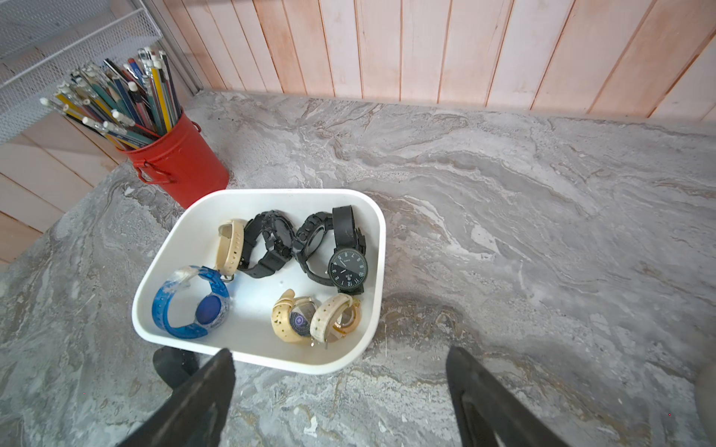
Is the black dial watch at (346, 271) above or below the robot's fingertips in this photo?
In the photo, the black dial watch at (346, 271) is above the robot's fingertips.
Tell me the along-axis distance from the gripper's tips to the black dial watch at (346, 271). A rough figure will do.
The black dial watch at (346, 271) is 147 mm ahead.
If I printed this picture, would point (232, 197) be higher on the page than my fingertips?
Yep.
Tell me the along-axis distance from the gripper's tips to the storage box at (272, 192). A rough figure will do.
The storage box is 227 mm ahead.
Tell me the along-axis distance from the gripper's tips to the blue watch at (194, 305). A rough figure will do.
The blue watch at (194, 305) is 152 mm ahead.
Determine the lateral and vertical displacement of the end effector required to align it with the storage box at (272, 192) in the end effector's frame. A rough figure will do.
To line the gripper up with the storage box at (272, 192) in its own frame, it should move 90 mm to the left and 21 mm down.
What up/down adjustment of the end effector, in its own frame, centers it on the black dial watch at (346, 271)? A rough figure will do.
The TCP, moving up or down in gripper coordinates to center on the black dial watch at (346, 271), needs to go 71 mm down.
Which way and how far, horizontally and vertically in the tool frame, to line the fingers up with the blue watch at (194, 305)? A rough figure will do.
To center the blue watch at (194, 305) on the tool axis, the gripper moves 173 mm to the left and 122 mm down.
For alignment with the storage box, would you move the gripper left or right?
I'm going with left.
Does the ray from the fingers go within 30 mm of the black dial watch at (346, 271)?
nope
